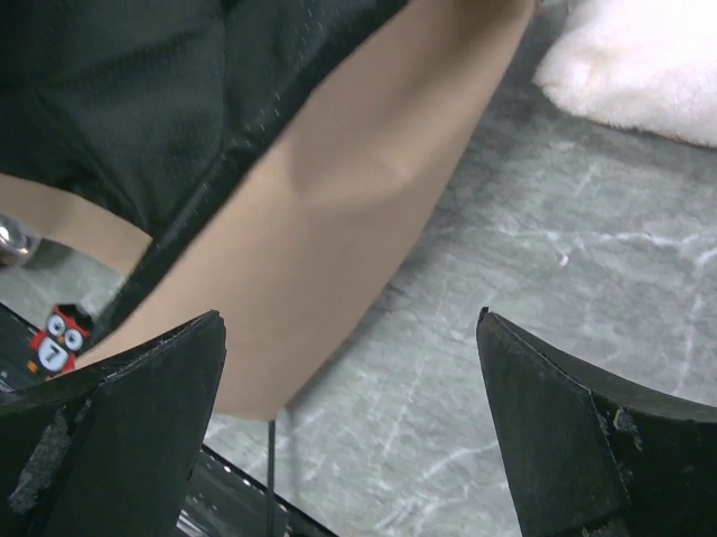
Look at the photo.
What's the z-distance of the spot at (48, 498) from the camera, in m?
That's 0.069 metres.
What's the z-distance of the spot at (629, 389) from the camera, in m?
That's 0.083 metres.
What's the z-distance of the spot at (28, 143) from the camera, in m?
That's 0.340 metres.
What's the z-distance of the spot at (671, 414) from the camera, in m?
That's 0.066 metres.
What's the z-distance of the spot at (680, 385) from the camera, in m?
That's 0.303 metres.
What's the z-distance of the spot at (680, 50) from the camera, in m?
That's 0.229 metres.
